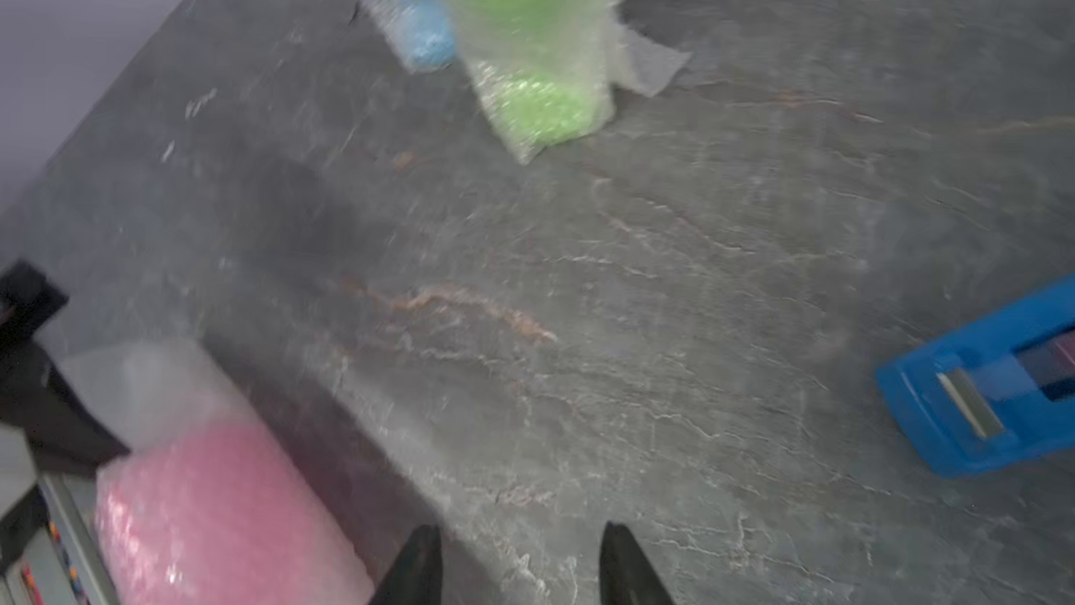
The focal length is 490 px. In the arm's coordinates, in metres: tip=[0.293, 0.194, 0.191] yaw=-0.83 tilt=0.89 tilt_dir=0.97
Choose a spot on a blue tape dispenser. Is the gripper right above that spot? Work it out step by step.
Blue tape dispenser: pixel (1052, 362)
Where the gripper would land: (607, 521)
Error right in the image ≈ 0.184 m
Error up in the image ≈ 0.059 m
Image right, in the arm's axes = (cos(yaw), sin(yaw)) = (cos(-0.83), sin(-0.83)) = (0.675, -0.738)
Image up, in the arm's axes = (-sin(yaw), cos(yaw)) = (0.738, 0.675)
Move = error right × image right + error up × image up = 0.184 × (0.675, -0.738) + 0.059 × (0.738, 0.675) = (0.168, -0.096) m
New position = tip + move = (0.293, 0.194) + (0.168, -0.096) = (0.461, 0.098) m
Distance to move = √(0.168² + (-0.096)²) = 0.193 m
Lined up (within 0.02 m)? 0.193 ≥ 0.02, so no
